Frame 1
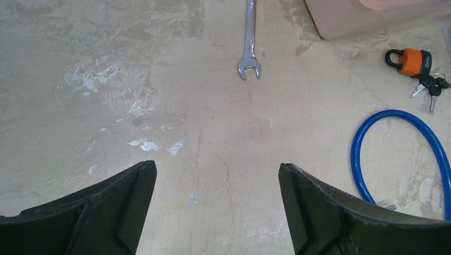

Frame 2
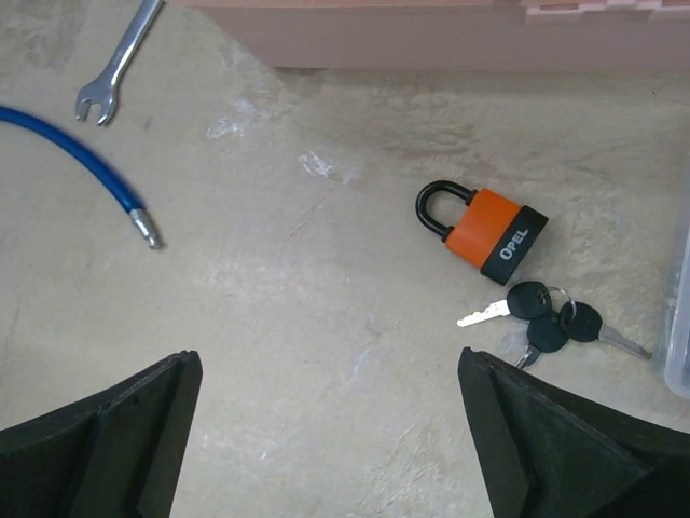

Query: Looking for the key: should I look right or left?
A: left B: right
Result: B: right
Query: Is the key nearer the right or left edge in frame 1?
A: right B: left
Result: A: right
